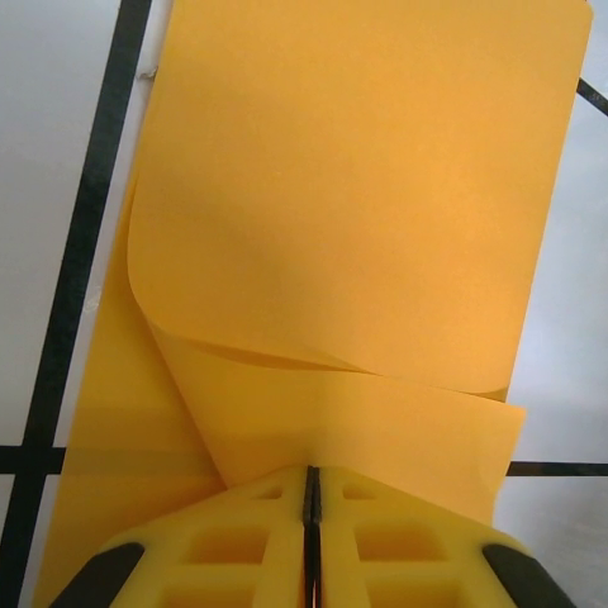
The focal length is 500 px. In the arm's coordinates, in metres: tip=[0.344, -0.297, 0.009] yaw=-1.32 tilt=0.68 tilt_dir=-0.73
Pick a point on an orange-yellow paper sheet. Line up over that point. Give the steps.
Orange-yellow paper sheet: at (314, 300)
Spot straight below the gripper: (307, 485)
Error right in the image ≈ 0.000 m
Error up in the image ≈ 0.035 m
Image right, in the arm's axes = (cos(yaw), sin(yaw)) = (cos(-1.32), sin(-1.32)) = (0.248, -0.969)
Image up, in the arm's axes = (-sin(yaw), cos(yaw)) = (0.969, 0.248)
Move = error right × image right + error up × image up = 0.000 × (0.248, -0.969) + 0.035 × (0.969, 0.248) = (0.034, 0.009) m
Target = tip + move = (0.344, -0.297) + (0.034, 0.009) = (0.378, -0.288) m
Length of the move = √(0.034² + 0.009²) = 0.035 m
Lined up before the move (within 0.02 m)? 0.035 ≥ 0.02, so no
